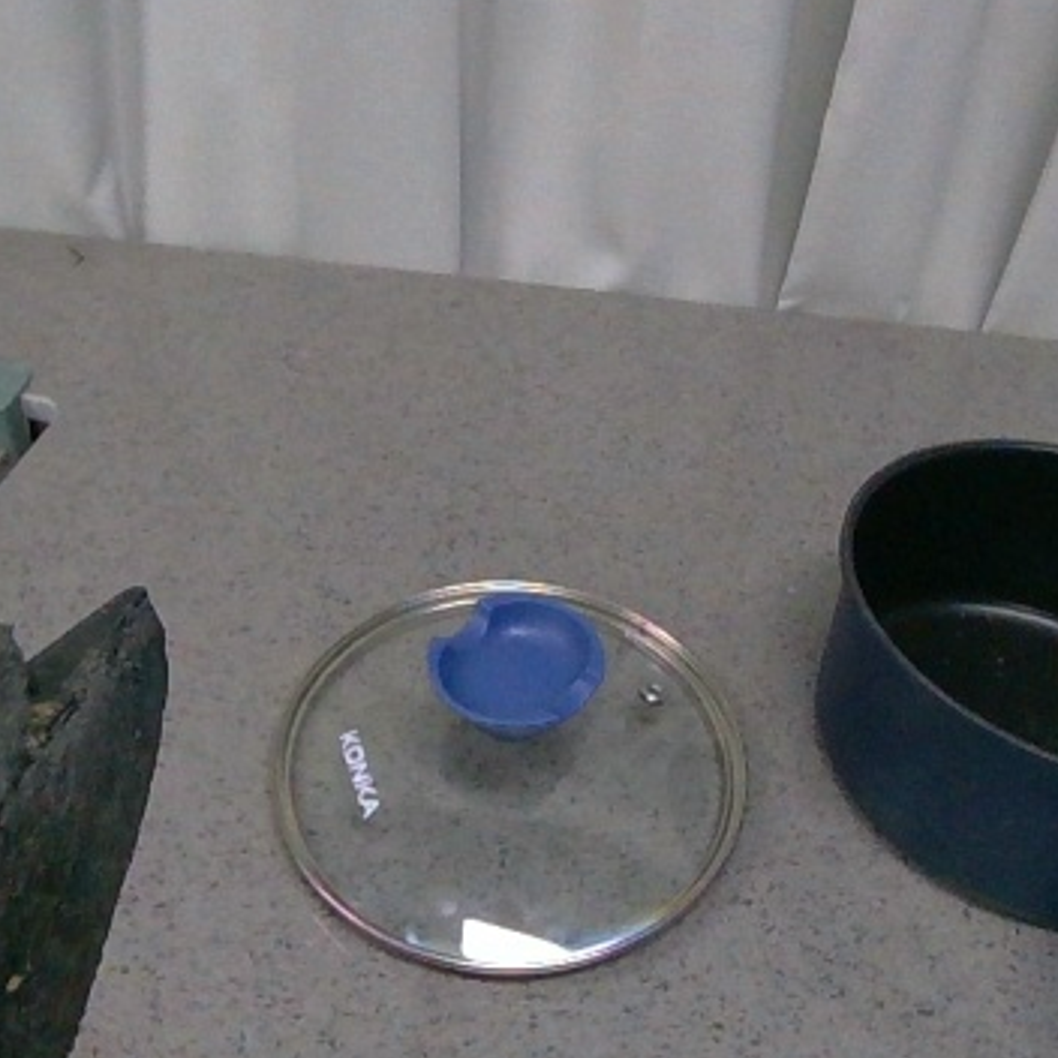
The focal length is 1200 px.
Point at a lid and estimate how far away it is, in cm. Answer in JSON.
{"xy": [491, 855], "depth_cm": 40.4}
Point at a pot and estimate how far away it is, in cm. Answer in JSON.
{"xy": [1017, 575], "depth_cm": 50.4}
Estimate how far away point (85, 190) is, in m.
0.752
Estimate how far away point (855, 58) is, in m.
0.634
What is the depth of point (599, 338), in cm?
69.7
